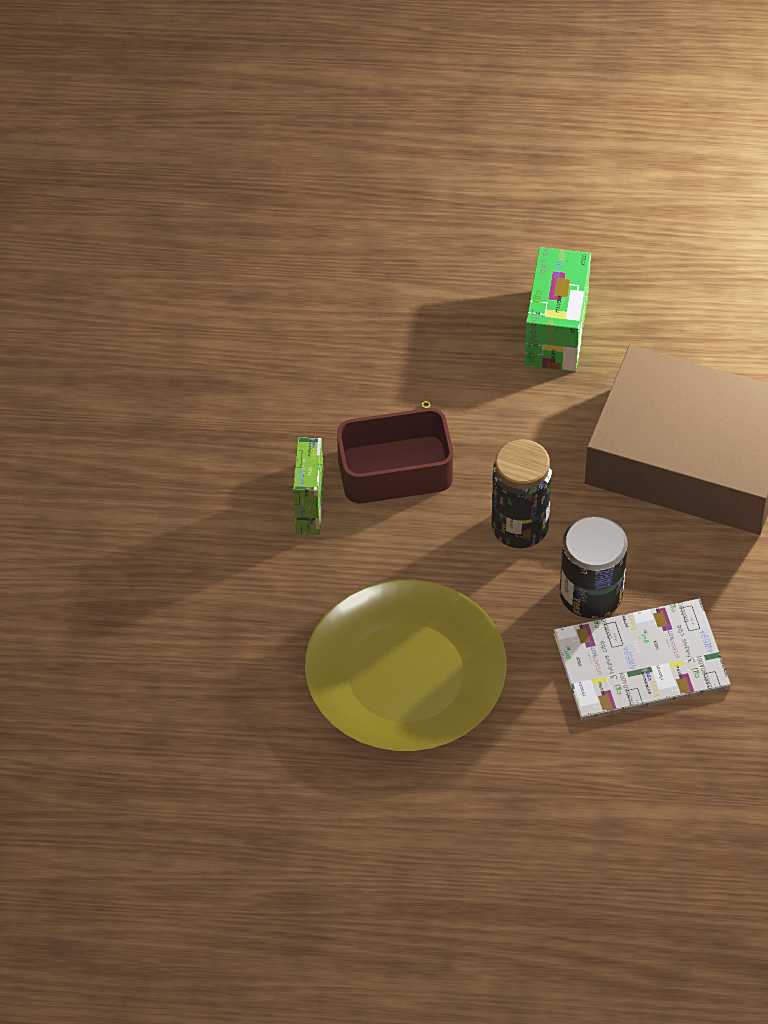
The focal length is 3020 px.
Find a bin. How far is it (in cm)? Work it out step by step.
Location: (395, 455)
Edge pixels: (339, 463), (452, 447)
Size in the image = √((452 - 339)² + (463 - 447)²) = 114 px
True size ≈ 13.8 cm
Depth = focal length × true size / size in the image = 3020 × 13.8 / 114 = 365.6 cm
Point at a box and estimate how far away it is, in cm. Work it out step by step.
Location: (557, 309)
Edge pixels: (548, 367), (566, 250)
Size in the image = √((566 - 548)² + (367 - 250)²) = 118 px
True size ≈ 14.5 cm
Depth = focal length × true size / size in the image = 3020 × 14.5 / 118 = 371.1 cm
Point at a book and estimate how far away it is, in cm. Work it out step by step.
Location: (641, 659)
Edge pixels: (567, 675), (715, 643)
Size in the image = √((715 - 567)² + (675 - 643)²) = 151 px
True size ≈ 17.7 cm
Depth = focal length × true size / size in the image = 3020 × 17.7 / 151 = 354.0 cm
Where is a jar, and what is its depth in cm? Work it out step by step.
Location: (521, 494)
Edge pixels: (492, 492), (549, 495)
Size in the image = √((549 - 492)² + (495 - 492)²) = 57 px
True size ≈ 6.7 cm
Depth = focal length × true size / size in the image = 3020 × 6.7 / 57 = 355.0 cm
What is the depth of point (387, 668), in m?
3.46
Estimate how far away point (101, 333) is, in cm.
375.3
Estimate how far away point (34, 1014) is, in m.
3.23
